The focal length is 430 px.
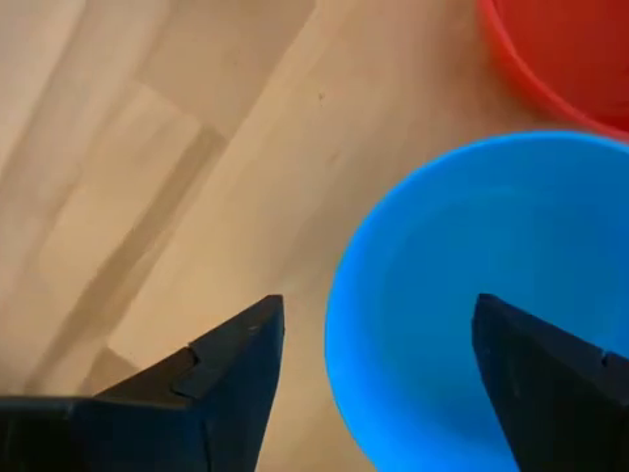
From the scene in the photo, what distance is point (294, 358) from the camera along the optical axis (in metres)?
0.179

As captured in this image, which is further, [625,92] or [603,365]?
[625,92]

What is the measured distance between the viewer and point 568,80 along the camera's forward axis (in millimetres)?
152

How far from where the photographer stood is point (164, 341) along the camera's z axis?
7.38 inches

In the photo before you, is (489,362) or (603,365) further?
(489,362)

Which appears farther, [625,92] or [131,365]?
[131,365]

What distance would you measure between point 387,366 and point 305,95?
0.112 meters

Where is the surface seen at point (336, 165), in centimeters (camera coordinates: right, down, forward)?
(0.9, -2.8, 17.1)

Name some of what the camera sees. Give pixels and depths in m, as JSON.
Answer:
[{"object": "red bowl", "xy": [611, 66], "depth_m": 0.150}, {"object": "blue bowl", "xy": [480, 249], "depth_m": 0.158}]

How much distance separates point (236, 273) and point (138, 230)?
47mm

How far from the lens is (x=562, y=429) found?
2.70 inches

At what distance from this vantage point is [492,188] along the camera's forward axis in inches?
5.89

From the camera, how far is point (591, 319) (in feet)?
0.510

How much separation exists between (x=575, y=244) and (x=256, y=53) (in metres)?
0.144

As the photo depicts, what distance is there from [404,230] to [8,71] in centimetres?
18.2

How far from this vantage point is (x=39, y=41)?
0.182m

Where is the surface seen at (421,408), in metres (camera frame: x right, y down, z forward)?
(0.041, 0.067, 0.162)

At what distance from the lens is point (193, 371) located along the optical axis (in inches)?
2.67
